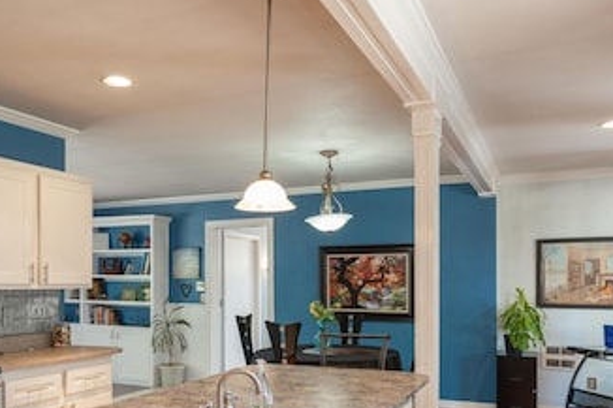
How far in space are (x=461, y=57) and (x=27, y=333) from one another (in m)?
3.15

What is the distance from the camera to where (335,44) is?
2.86 meters

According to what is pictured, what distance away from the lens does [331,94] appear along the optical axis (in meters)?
3.58

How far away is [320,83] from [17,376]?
2.30 meters

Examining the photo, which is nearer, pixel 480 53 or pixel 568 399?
pixel 480 53

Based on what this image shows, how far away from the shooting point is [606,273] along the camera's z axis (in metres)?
5.71

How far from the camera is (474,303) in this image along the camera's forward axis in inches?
238

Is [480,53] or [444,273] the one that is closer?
[480,53]

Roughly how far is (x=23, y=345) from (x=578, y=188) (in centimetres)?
511

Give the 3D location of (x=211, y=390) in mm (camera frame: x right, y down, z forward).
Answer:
(-386, 756, 2304)

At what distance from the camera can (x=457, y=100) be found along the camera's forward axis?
140 inches

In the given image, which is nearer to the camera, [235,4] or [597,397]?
[235,4]

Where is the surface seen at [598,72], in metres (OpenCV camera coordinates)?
(1.52, -0.67, 3.25)

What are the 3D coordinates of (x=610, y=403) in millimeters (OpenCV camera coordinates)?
(2699, 1780, 5141)

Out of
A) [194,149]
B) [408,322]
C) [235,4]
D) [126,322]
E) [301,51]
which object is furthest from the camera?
[126,322]

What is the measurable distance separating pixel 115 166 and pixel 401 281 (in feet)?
10.2

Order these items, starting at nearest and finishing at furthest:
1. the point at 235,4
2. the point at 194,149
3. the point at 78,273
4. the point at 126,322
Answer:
the point at 235,4, the point at 78,273, the point at 194,149, the point at 126,322

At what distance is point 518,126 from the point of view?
429 cm

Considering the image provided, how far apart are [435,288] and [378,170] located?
9.80 ft

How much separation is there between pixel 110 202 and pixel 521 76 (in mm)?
5893

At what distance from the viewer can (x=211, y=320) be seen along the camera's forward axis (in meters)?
6.97

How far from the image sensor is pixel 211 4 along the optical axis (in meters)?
2.46

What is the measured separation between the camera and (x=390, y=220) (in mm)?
6442
